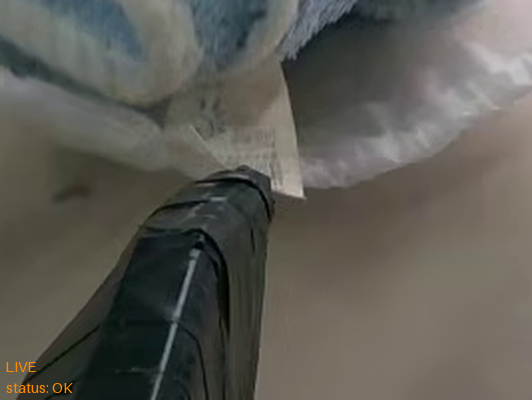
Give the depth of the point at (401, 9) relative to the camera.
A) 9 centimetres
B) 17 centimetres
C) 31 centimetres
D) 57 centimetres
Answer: B
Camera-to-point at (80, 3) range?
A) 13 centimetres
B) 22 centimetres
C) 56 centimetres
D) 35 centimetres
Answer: A
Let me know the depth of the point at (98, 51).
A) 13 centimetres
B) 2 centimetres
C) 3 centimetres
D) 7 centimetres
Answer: A
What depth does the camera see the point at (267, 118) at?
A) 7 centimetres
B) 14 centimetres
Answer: B
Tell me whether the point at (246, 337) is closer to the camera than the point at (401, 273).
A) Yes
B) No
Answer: A
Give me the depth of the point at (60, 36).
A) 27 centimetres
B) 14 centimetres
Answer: B
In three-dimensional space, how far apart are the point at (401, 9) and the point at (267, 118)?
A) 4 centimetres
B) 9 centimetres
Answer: A
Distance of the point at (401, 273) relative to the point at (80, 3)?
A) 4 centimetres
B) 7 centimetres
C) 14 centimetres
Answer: B
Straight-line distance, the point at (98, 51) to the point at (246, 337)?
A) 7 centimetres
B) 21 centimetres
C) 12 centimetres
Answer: A
